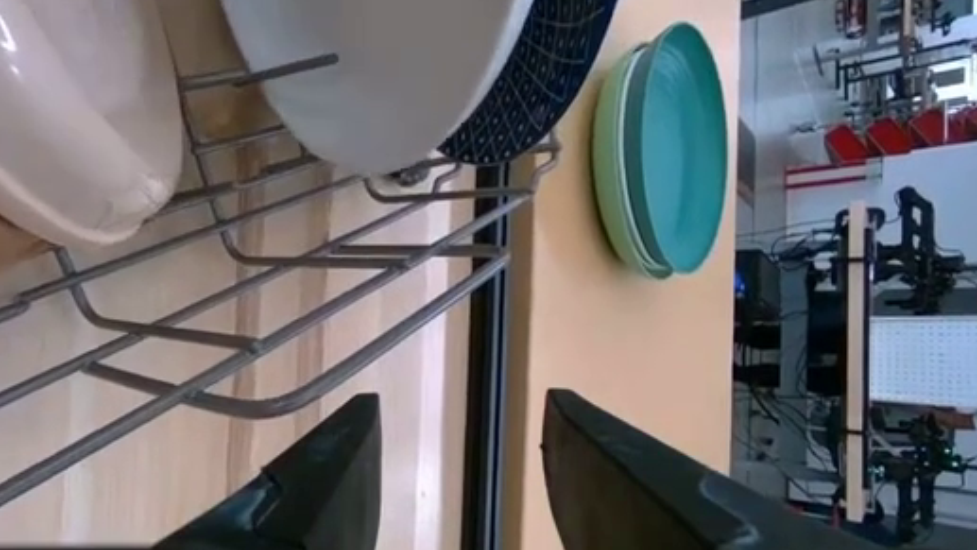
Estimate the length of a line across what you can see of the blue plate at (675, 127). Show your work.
True size ≈ 24.9 cm
Edges: (675, 25), (675, 271)
Size in pixels = 271 − 25 = 246 px
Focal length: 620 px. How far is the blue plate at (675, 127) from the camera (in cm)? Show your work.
Distance = focal length × true size / size in pixels = 620 × 24.9 / 246 = 62.8 cm
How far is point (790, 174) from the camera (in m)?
4.410
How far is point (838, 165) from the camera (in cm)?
428.6
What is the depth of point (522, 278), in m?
0.518
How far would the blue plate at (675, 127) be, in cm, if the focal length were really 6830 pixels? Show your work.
Distance = focal length × true size / size in pixels = 6830 × 24.9 / 246 = 691.3 cm
